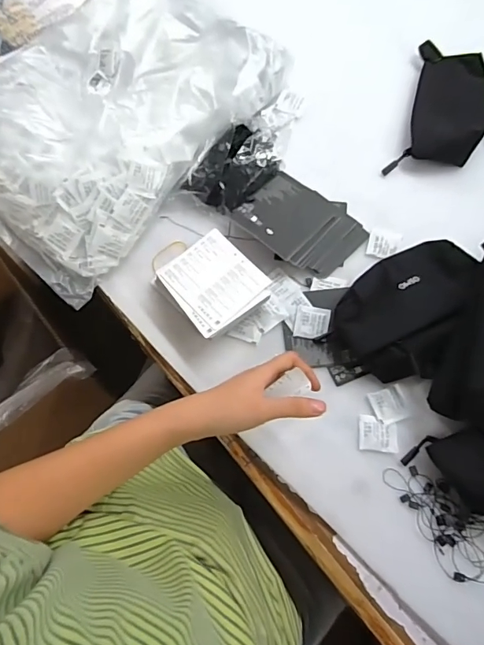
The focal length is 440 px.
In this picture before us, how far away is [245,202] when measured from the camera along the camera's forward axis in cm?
58.6

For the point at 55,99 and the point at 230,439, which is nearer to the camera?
the point at 230,439

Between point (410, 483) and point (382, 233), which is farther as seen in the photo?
point (382, 233)

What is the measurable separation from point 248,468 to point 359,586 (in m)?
0.163

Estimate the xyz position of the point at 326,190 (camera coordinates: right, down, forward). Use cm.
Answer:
(11.3, -17.7, 62.3)

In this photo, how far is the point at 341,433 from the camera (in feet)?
1.638

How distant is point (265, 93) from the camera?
65.7cm

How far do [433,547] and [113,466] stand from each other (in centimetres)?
34.2

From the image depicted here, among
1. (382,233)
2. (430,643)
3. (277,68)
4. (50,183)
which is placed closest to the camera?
(430,643)

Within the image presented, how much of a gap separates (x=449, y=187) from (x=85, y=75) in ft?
1.668

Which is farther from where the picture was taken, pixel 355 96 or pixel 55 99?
pixel 355 96

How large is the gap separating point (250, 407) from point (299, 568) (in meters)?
0.285

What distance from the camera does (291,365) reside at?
42.9cm

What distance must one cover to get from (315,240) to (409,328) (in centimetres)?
15.8

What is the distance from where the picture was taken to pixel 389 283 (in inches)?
20.83

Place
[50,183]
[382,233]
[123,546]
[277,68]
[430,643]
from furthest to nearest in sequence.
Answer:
1. [277,68]
2. [382,233]
3. [50,183]
4. [430,643]
5. [123,546]

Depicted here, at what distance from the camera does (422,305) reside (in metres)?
0.508

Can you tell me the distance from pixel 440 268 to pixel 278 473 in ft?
0.988

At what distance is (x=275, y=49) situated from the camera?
64.7cm

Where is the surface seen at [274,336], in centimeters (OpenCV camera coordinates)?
(3.9, 1.8, 54.4)

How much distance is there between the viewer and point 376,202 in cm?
61.8

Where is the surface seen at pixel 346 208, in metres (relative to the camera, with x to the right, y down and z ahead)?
(0.140, -0.153, 0.618)

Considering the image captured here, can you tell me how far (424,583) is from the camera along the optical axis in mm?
446
